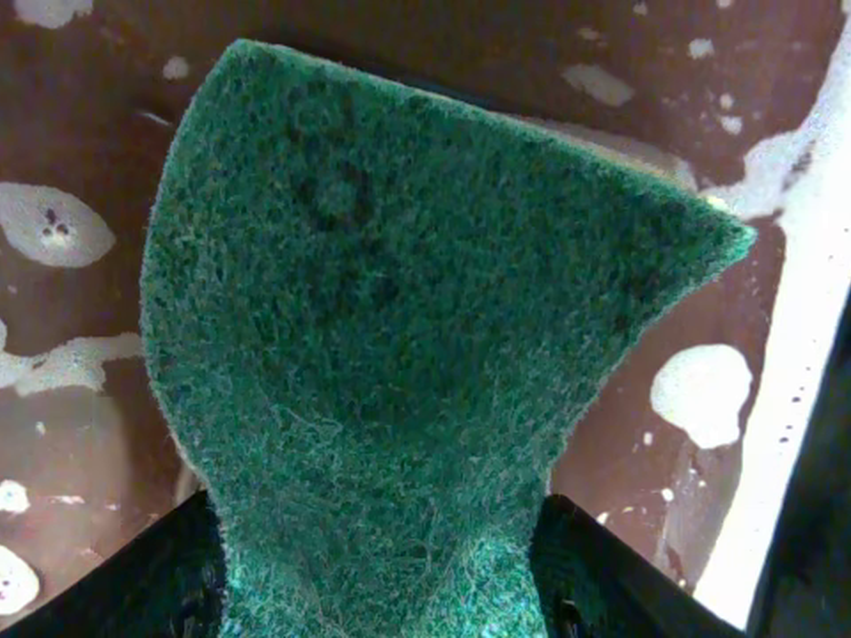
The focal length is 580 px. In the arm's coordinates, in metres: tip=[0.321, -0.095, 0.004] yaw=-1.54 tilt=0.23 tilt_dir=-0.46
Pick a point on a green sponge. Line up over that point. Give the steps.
Green sponge: pixel (394, 319)
Spot straight below the gripper: (373, 523)
Error right in the picture ≈ 0.001 m
Error up in the picture ≈ 0.038 m
Picture right, in the arm's axes = (cos(yaw), sin(yaw)) = (cos(-1.54), sin(-1.54)) = (0.031, -1.000)
Picture up, in the arm's axes = (-sin(yaw), cos(yaw)) = (1.000, 0.031)
Move = error right × picture right + error up × picture up = 0.001 × (0.031, -1.000) + 0.038 × (1.000, 0.031) = (0.038, 0.000) m
New position = tip + move = (0.321, -0.095) + (0.038, 0.000) = (0.359, -0.095) m
Distance to move = √(0.038² + 0.000²) = 0.038 m
Lined up already (within 0.02 m)? 0.038 ≥ 0.02, so no
